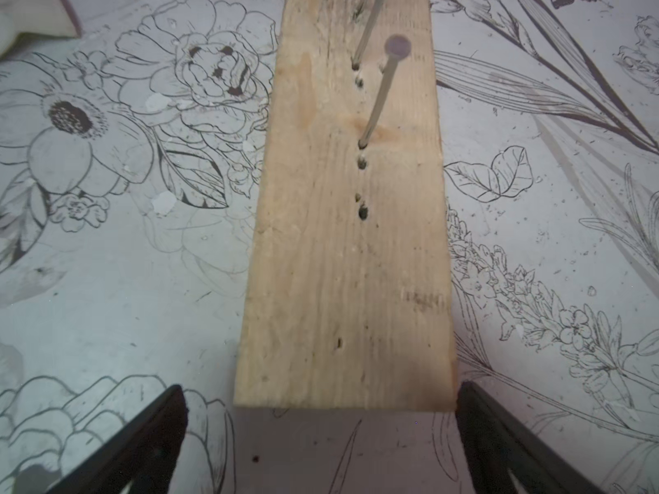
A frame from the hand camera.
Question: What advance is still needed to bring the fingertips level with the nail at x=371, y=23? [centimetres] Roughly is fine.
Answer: roughly 10cm

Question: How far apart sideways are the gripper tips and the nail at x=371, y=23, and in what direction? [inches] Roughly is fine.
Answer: 1in right

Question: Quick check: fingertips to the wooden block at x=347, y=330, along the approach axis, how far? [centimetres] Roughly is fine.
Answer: roughly 1cm

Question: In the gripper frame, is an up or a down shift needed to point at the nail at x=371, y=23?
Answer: up

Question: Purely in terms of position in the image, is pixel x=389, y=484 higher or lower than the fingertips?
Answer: lower

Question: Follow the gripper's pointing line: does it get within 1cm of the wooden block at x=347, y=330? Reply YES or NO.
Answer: NO

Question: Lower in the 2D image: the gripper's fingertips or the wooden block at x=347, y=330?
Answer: the gripper's fingertips

